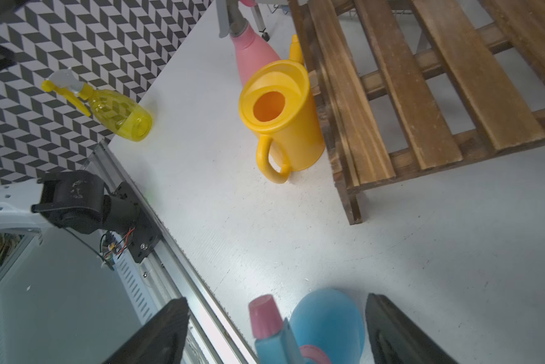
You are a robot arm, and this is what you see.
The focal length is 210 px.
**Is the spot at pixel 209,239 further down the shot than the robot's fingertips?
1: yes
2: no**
2

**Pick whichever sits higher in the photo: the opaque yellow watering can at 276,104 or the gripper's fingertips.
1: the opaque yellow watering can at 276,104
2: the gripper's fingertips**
1

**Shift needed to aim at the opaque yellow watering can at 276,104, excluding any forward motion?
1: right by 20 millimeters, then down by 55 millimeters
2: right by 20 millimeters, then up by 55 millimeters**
2

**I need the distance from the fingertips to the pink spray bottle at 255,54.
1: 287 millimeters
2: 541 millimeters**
1

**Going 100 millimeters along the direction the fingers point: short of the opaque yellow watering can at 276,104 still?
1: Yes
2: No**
1

